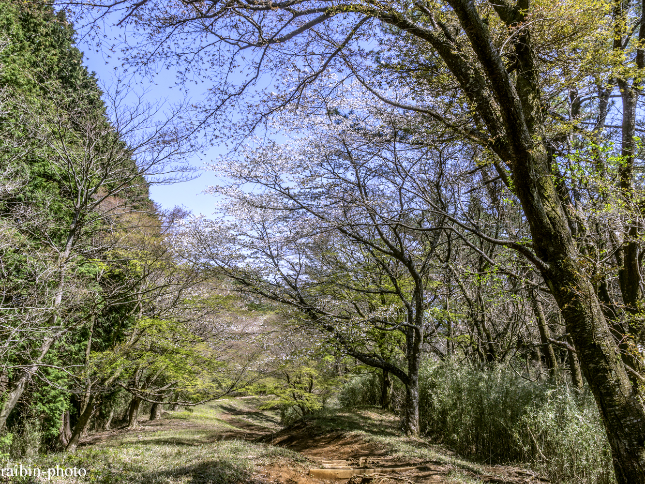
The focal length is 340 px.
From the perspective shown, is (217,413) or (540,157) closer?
(540,157)

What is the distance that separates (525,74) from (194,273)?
9.36 m

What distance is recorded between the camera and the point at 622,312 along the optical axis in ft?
14.5

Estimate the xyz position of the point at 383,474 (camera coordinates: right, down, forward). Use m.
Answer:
(0.91, 3.46, 5.02)

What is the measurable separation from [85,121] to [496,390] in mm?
10308

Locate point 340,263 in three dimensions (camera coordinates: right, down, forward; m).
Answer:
(0.62, 0.71, 11.16)

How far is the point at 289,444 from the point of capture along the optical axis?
31.4 ft

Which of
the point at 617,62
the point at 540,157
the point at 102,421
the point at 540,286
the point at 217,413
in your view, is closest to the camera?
the point at 540,157

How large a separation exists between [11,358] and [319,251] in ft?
25.9

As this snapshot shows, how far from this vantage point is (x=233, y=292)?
10.8 meters

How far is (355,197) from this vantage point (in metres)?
8.49

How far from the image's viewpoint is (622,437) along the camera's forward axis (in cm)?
276

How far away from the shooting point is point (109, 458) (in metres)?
5.17

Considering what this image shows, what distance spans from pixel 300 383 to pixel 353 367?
247 cm

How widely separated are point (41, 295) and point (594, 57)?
9748 mm

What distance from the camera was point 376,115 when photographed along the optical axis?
7.73 meters

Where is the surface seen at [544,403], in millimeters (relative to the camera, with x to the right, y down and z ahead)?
(3752, 2729, 5653)

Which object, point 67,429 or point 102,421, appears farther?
point 102,421

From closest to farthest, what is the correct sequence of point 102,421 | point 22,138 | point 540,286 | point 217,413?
point 540,286 < point 22,138 < point 102,421 < point 217,413

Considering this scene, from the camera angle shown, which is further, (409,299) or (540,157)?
(409,299)

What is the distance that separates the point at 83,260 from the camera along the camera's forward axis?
9675 mm

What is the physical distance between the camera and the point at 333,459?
6680 millimetres

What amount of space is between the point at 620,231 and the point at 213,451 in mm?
6883
